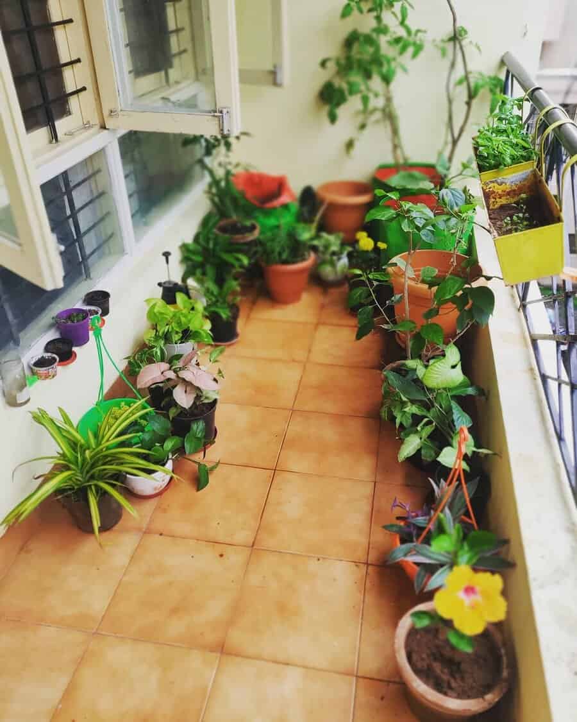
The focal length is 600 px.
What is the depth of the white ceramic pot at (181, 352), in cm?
259.8
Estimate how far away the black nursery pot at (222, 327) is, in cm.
313.7
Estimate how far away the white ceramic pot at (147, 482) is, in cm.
225.4
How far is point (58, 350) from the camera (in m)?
2.23
